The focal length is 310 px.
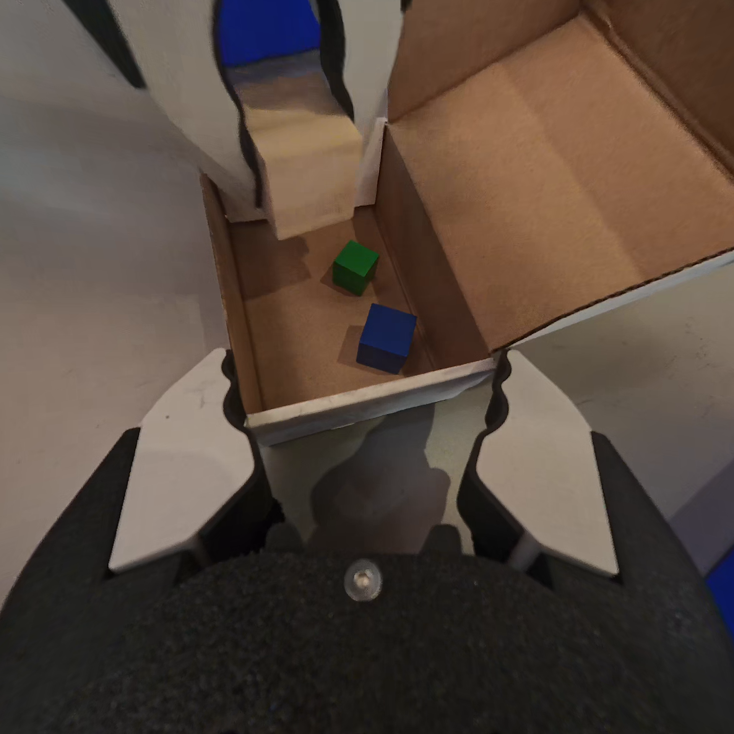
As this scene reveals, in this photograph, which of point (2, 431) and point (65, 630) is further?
point (2, 431)

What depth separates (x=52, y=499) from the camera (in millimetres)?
135

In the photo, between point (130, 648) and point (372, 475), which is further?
point (372, 475)

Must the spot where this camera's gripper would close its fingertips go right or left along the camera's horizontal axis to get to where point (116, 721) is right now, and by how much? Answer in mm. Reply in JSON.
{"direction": "left", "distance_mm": 29}

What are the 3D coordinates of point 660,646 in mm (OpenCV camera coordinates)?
(44, 41, 46)

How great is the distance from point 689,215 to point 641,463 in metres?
0.14

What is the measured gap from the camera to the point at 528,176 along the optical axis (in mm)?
140

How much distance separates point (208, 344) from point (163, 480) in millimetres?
118

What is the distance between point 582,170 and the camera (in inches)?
5.19

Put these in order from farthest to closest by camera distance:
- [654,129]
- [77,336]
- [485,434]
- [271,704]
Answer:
[77,336] > [654,129] > [485,434] > [271,704]

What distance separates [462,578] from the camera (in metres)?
0.05

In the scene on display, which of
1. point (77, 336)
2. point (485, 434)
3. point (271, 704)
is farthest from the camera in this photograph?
point (77, 336)

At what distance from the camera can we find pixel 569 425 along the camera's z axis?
0.08 m

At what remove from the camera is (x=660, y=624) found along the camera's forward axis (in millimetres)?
48

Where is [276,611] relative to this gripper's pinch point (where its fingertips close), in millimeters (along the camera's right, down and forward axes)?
(-13, 46, -98)

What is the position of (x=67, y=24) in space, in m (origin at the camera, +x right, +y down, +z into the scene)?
(-0.250, -0.285, 0.257)

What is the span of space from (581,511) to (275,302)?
172mm

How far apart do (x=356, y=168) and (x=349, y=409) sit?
9.9cm

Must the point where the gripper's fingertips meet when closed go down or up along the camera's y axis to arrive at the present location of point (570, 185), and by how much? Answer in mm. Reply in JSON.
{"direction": "up", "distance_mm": 68}

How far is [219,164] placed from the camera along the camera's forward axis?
0.362 ft

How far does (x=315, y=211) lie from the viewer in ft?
0.45

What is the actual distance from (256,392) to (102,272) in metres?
0.12

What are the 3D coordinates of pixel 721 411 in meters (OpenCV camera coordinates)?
(0.229, 0.029, 0.199)

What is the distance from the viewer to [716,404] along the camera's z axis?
200 mm

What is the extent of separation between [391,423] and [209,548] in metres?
0.12

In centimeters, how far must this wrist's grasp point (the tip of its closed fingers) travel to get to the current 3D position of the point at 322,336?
4.6

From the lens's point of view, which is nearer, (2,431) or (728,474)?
(2,431)
